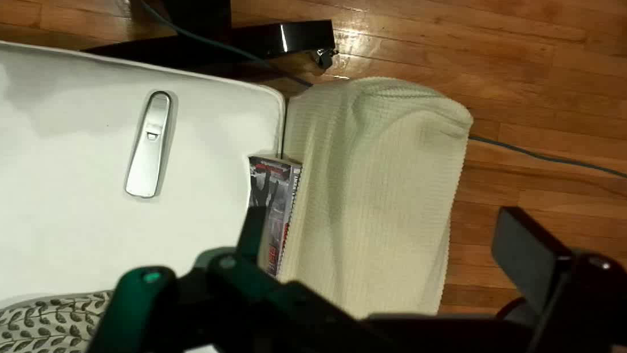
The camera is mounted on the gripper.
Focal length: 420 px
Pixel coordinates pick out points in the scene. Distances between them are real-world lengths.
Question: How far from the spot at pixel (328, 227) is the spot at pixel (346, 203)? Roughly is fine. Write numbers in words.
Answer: five centimetres

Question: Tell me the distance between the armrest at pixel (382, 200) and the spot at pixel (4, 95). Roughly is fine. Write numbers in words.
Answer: fifty-nine centimetres

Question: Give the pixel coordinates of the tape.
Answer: tape not visible

